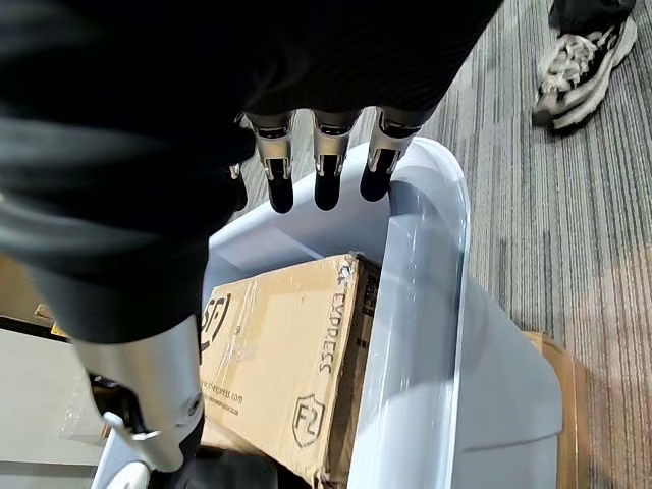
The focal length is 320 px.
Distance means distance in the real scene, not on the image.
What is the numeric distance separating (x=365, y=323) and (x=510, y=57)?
2.543ft

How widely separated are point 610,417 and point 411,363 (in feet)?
1.547

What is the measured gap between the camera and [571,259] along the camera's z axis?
1.560 feet

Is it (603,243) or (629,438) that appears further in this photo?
(603,243)

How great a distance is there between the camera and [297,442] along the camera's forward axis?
16.3 centimetres

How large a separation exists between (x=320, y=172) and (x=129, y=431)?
0.386 feet

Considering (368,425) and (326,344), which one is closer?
(368,425)

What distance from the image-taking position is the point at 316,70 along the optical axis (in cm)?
6.5

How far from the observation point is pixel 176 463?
0.273ft

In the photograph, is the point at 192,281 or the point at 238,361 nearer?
the point at 192,281

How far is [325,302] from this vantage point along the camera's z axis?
0.615ft

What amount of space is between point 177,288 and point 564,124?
2.305 ft

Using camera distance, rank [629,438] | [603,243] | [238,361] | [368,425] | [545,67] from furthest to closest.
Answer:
1. [545,67]
2. [603,243]
3. [629,438]
4. [238,361]
5. [368,425]

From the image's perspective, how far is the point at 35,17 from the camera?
0.036 metres

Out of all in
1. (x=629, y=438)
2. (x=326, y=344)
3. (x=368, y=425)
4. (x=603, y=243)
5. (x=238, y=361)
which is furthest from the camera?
(x=603, y=243)

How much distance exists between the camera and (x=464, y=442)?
15.1 centimetres

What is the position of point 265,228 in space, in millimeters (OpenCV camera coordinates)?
(-33, -23, 238)

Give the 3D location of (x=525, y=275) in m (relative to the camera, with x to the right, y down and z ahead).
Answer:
(0.341, 0.024, 0.511)

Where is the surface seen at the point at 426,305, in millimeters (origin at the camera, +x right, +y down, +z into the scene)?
(37, 14, 102)

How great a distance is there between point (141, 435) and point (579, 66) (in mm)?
794

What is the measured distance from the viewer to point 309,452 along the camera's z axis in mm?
155

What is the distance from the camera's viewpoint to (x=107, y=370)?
61mm

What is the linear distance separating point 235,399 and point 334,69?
0.232m
